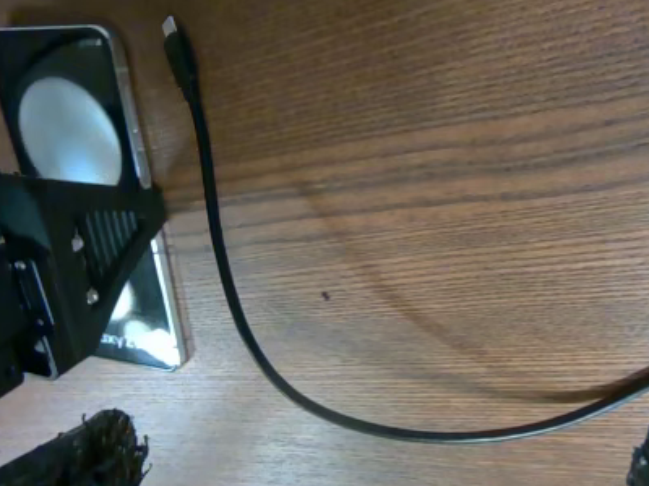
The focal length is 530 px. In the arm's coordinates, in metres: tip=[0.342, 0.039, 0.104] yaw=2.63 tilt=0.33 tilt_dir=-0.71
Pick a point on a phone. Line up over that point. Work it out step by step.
Phone: pixel (65, 114)
Spot straight below the gripper: (494, 236)
Error right in the image ≈ -0.199 m
Error up in the image ≈ 0.038 m
Image right, in the arm's axes = (cos(yaw), sin(yaw)) = (cos(2.63), sin(2.63)) = (-0.872, 0.490)
Image up, in the arm's axes = (-sin(yaw), cos(yaw)) = (-0.490, -0.872)
Move = error right * image right + error up * image up = -0.199 * (-0.872, 0.490) + 0.038 * (-0.490, -0.872) = (0.155, -0.131) m
New position = tip + move = (0.342, 0.039) + (0.155, -0.131) = (0.497, -0.092) m
Length of the move = sqrt(0.155^2 + (-0.131)^2) = 0.203 m
Lined up before moving (within 0.02 m)? 0.203 >= 0.02, so no
